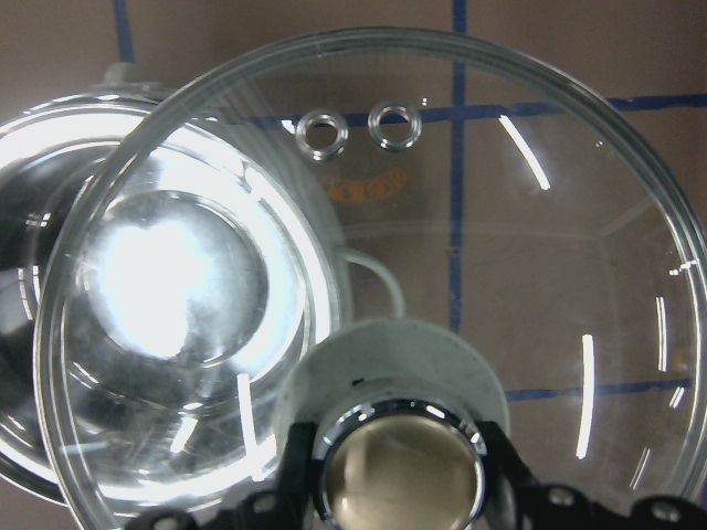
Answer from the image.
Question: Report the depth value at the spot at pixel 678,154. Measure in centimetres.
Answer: 40.0

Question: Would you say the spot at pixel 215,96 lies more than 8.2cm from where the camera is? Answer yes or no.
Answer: yes

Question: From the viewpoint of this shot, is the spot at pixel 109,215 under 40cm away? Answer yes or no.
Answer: yes

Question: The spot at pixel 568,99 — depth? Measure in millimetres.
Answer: 194

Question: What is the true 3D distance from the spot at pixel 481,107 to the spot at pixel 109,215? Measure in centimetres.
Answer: 28.5

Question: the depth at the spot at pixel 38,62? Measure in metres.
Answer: 0.369

